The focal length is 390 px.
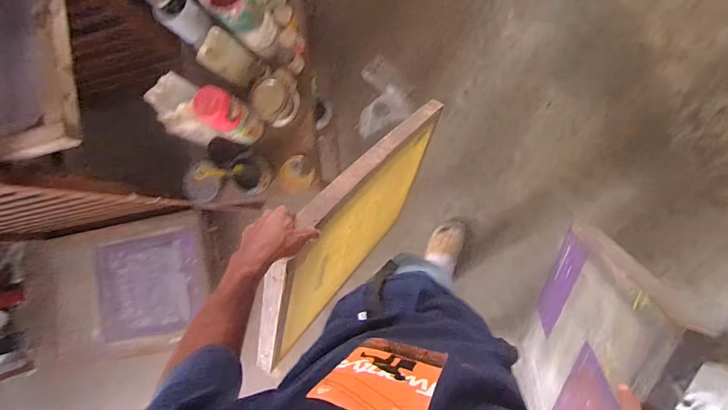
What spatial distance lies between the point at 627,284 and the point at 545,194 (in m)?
0.703

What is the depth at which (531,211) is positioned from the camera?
1360 mm

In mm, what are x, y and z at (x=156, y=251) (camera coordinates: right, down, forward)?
(-774, 174, 1456)

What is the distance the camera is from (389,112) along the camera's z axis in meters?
1.417

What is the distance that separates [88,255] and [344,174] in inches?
51.49

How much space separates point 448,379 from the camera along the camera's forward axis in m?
0.320

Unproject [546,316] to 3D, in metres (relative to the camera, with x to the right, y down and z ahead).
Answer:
(0.486, 0.298, 1.040)

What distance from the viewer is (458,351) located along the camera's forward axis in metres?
0.400

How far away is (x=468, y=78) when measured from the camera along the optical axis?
142.4 cm

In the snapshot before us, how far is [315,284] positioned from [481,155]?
876mm

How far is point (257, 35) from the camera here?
1.078m

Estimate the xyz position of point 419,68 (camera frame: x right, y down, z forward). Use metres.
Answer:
(0.212, -0.519, 1.486)

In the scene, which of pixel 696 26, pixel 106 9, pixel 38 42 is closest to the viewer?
pixel 38 42

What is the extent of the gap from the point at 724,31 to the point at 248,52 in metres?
1.504

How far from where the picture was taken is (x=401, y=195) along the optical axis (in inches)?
45.17

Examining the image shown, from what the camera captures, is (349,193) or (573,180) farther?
(573,180)

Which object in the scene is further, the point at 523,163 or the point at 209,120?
the point at 523,163

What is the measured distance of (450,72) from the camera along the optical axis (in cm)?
144.9

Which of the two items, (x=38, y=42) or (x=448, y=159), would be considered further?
(x=448, y=159)

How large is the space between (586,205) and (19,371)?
2.270 meters

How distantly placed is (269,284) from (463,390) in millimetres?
423

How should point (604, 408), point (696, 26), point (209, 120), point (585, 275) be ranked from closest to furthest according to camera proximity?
point (604, 408) < point (585, 275) < point (209, 120) < point (696, 26)

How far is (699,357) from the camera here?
52.1 centimetres
